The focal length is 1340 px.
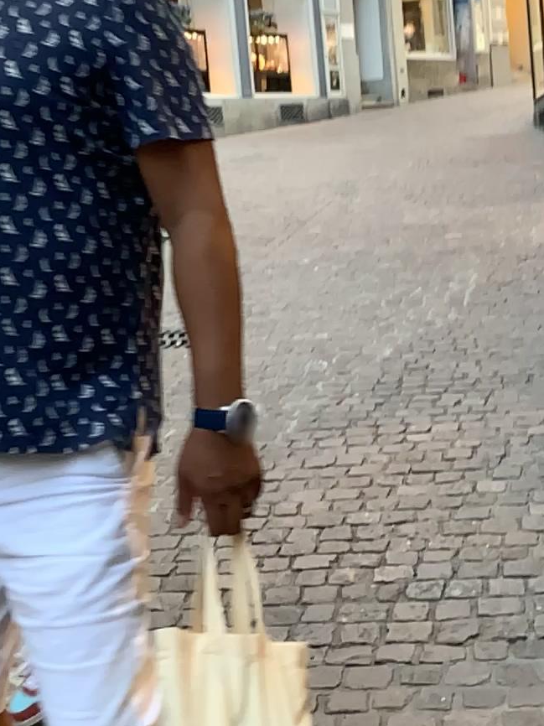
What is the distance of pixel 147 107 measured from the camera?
1668mm

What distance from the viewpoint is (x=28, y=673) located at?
1.84 meters

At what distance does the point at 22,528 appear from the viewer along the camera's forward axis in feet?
5.65

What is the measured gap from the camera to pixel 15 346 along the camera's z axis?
163cm

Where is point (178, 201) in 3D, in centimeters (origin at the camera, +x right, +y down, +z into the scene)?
(-12, -20, 168)

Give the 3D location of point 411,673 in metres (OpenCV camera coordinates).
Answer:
(0.29, 0.63, 2.82)

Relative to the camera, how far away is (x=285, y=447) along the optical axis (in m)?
4.52

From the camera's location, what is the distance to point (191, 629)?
1.60m

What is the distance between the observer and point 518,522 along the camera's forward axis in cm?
359

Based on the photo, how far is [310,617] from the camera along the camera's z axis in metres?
3.17

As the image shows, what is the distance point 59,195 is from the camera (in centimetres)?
163
